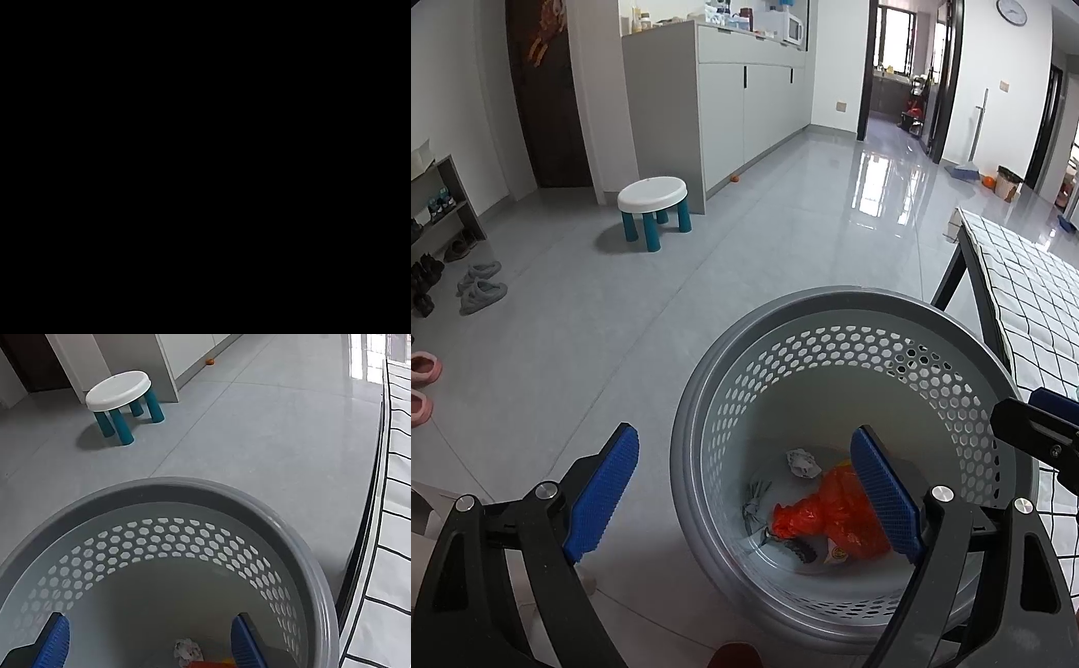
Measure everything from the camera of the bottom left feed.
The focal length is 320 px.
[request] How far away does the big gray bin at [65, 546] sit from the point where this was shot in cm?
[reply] about 26.3 centimeters
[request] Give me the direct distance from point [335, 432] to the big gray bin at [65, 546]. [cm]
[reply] about 100.8 centimeters
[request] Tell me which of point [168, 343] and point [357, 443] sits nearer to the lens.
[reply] point [357, 443]
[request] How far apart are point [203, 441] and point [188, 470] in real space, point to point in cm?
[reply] about 15.0 centimeters
